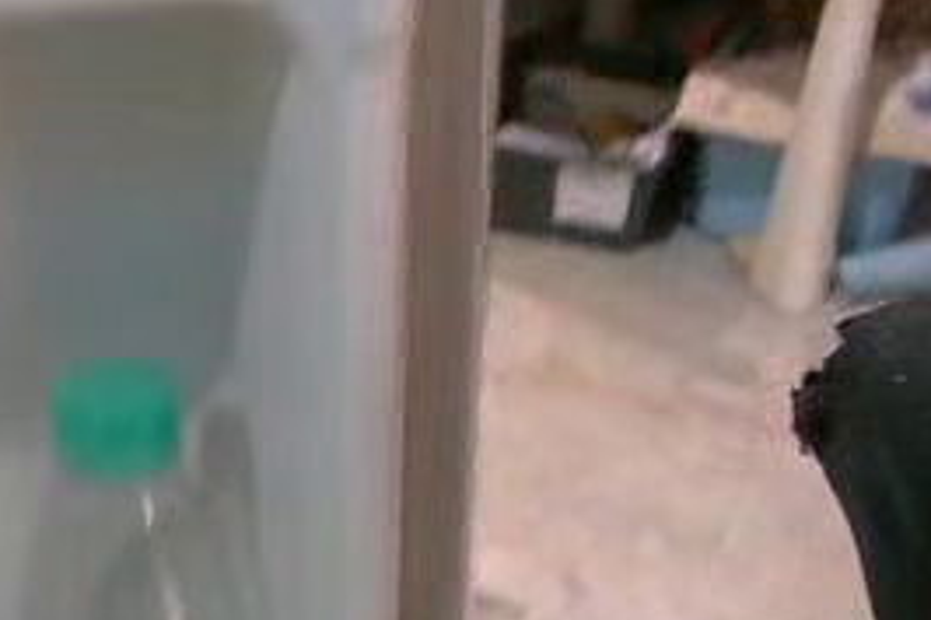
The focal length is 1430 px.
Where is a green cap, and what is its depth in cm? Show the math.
Location: (117, 415)
Edges: (54, 420), (180, 420)
Size in pixels = 180 − 54 = 126 px
True size ≈ 3.1 cm
Distance from the camera = focal length × true size / size in pixels = 1430 × 3.1 / 126 = 35.2 cm
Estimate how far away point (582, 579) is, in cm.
102.5
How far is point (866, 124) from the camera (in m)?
1.318
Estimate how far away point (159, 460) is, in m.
0.333
